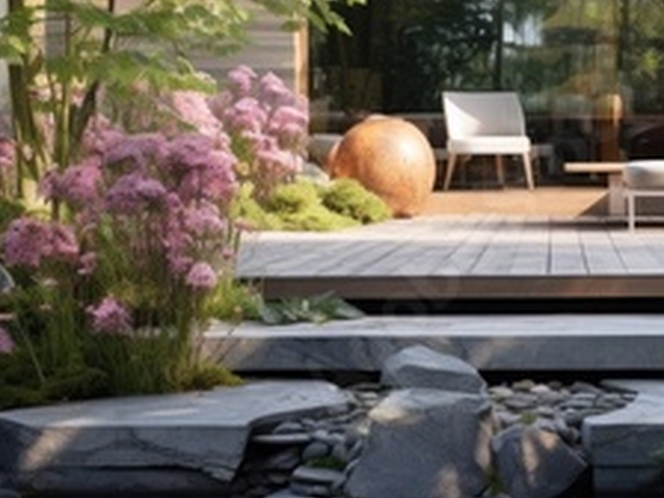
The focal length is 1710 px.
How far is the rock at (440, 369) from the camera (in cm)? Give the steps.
Edge pixels: (381, 371), (483, 378)
Physical size ≈ 35.0 cm
Size in pixels = √((483 - 381)² + (378 - 371)²) = 102 px
Distance from the camera = focal length × physical size / size in pixels = 1710 × 35.0 / 102 = 586.8 cm
